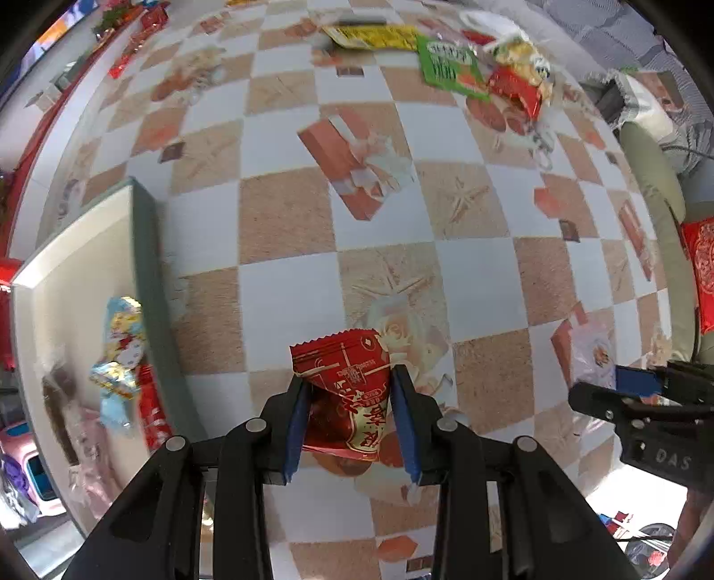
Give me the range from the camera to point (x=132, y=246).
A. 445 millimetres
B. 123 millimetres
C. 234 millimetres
B.

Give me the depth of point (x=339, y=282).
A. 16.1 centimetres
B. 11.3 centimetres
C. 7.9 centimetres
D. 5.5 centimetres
A.

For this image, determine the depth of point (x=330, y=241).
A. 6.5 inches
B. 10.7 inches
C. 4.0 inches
A.

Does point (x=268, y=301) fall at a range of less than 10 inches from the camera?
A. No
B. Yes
B.

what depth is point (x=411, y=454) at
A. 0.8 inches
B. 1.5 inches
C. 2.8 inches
C.

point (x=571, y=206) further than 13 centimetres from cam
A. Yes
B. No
A.

